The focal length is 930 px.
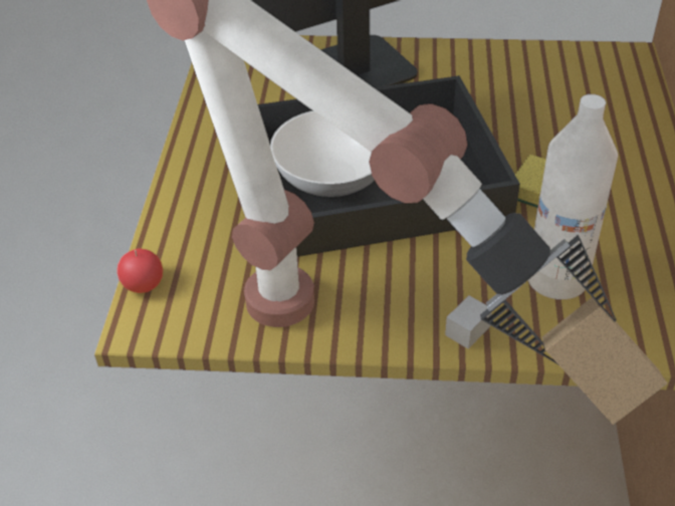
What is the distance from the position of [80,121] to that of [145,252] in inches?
65.14

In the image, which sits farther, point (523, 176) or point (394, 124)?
point (523, 176)

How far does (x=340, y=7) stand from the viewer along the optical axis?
1632mm

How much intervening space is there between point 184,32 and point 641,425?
123.2cm

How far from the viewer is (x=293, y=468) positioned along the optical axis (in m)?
1.960

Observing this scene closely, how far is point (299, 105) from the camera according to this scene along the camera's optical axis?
1.574 metres

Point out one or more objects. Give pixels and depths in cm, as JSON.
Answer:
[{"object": "block", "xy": [466, 322], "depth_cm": 125.6}, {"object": "box", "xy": [603, 360], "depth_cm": 100.2}, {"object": "bowl", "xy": [320, 157], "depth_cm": 156.5}, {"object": "bottle", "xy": [575, 195], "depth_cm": 119.7}]

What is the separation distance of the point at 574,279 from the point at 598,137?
234 mm

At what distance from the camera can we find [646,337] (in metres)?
1.277

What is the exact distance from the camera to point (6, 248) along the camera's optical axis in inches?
96.99

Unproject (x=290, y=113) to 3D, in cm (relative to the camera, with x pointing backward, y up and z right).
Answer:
(-158.1, 23.6, -7.9)

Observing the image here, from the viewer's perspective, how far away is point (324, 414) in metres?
2.057

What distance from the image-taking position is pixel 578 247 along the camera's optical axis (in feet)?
3.279

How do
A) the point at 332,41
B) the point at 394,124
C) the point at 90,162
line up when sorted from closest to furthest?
the point at 394,124 < the point at 332,41 < the point at 90,162

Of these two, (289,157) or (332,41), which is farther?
(332,41)

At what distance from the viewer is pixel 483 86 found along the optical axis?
5.633ft

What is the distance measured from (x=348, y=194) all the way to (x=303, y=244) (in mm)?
133

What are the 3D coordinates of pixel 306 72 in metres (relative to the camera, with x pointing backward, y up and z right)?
(-0.996, 0.193, -0.033)
